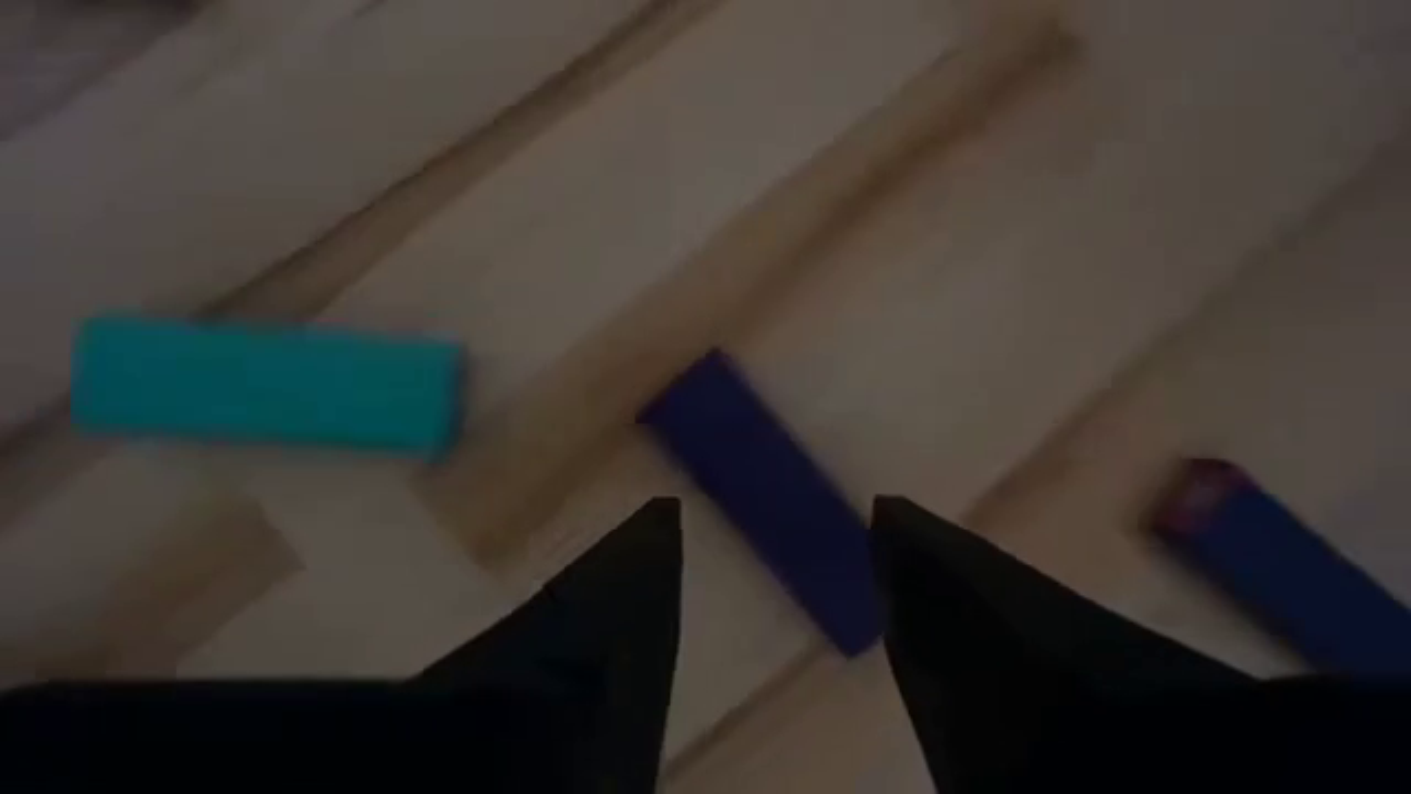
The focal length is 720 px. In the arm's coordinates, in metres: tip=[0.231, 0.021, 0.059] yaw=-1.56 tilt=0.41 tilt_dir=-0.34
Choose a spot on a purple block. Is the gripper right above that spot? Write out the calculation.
Purple block: pixel (772, 497)
Going straight down, the gripper lands at: (721, 497)
Gap right in the image: about 0.012 m
Gap up in the image: about 0.000 m
Image right, in the arm's axes = (cos(yaw), sin(yaw)) = (cos(-1.56), sin(-1.56)) = (0.011, -1.000)
Image up, in the arm's axes = (-sin(yaw), cos(yaw)) = (1.000, 0.011)
Move = gap right * image right + gap up * image up = 0.012 * (0.011, -1.000) + 0.000 * (1.000, 0.011) = (0.000, -0.012) m
New position = tip + move = (0.231, 0.021) + (0.000, -0.012) = (0.231, 0.009) m
Distance to move = sqrt(0.000^2 + (-0.012)^2) = 0.012 m
Lined up (within 0.02 m)? 0.012 < 0.02, so yes
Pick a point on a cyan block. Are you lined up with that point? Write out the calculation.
Cyan block: pixel (265, 382)
Going straight down, the gripper lands at: (721, 497)
Gap right in the image: about -0.097 m
Gap up in the image: about 0.026 m
Image right, in the arm's axes = (cos(yaw), sin(yaw)) = (cos(-1.56), sin(-1.56)) = (0.011, -1.000)
Image up, in the arm's axes = (-sin(yaw), cos(yaw)) = (1.000, 0.011)
Move = gap right * image right + gap up * image up = -0.097 * (0.011, -1.000) + 0.026 * (1.000, 0.011) = (0.025, 0.097) m
New position = tip + move = (0.231, 0.021) + (0.025, 0.097) = (0.256, 0.118) m
Distance to move = sqrt(0.025^2 + 0.097^2) = 0.100 m
Lined up (within 0.02 m)? 0.100 >= 0.02, so no
